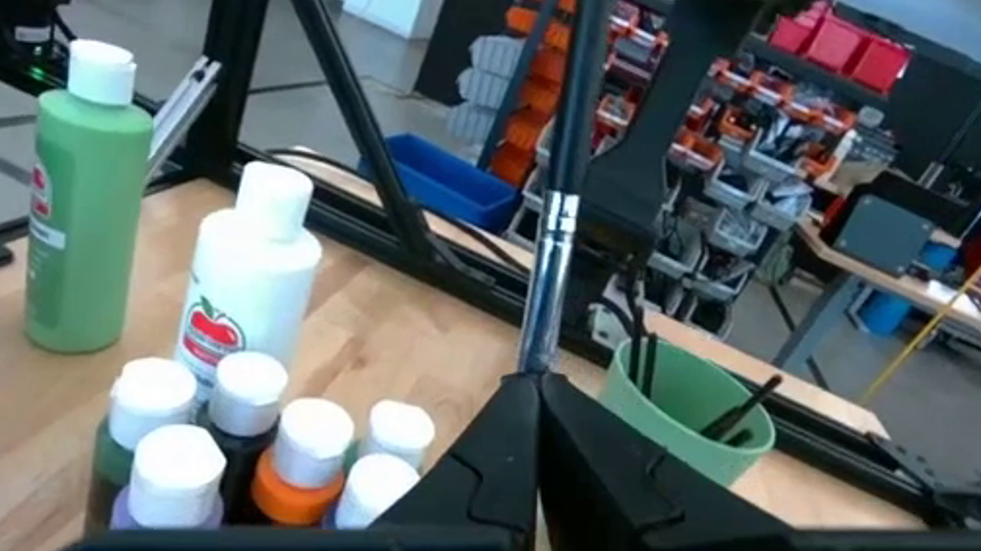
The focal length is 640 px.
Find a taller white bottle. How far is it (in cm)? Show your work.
Pixel: (257, 252)
Edge pixels: (192, 274), (308, 297)
Span in the image = sqrt((308 - 192)^2 + (297 - 274)^2) = 118 px
Real span ≈ 4.6 cm
Distance = focal length * real span / span in the image = 640 * 4.6 / 118 = 24.9 cm
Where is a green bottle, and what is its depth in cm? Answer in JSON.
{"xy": [92, 133], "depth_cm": 29.2}
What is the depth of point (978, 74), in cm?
369.8
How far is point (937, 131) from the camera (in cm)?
381.5
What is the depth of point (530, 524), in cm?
6.1
